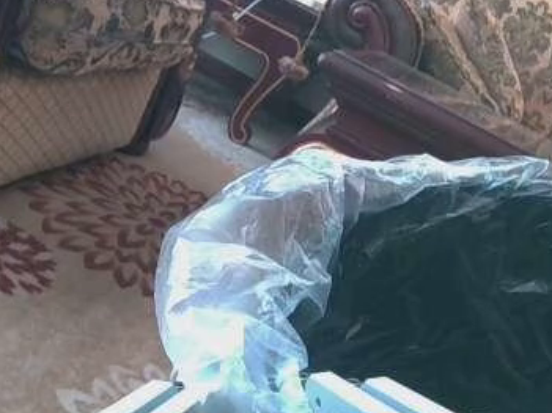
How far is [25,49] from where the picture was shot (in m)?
0.857

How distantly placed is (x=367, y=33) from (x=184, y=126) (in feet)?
2.080

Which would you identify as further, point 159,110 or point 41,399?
point 159,110

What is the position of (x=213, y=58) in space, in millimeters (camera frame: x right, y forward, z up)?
(-292, 2842, 675)

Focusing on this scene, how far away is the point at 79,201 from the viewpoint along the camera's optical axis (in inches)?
47.80

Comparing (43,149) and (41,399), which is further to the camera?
(43,149)

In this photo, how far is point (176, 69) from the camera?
147.7cm

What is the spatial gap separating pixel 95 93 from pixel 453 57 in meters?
1.181

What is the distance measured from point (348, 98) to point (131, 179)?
834mm

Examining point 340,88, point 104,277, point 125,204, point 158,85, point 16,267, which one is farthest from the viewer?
point 158,85

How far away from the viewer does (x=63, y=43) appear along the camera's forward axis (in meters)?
0.884

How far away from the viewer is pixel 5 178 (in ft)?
3.330

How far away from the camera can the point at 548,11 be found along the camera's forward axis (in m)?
2.305

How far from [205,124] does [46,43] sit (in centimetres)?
129.1

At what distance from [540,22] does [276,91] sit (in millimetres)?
998

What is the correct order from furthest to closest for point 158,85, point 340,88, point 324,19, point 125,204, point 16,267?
point 324,19 → point 158,85 → point 125,204 → point 16,267 → point 340,88

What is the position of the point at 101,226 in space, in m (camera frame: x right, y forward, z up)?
(-0.337, 1.169, -0.040)

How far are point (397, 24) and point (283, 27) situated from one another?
0.360 m

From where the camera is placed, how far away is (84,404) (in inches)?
29.52

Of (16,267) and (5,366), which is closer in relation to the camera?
(5,366)

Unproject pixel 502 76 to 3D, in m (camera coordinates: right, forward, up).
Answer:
(0.680, 1.946, 0.393)

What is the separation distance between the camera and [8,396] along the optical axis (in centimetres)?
70.2

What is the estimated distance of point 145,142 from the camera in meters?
1.543
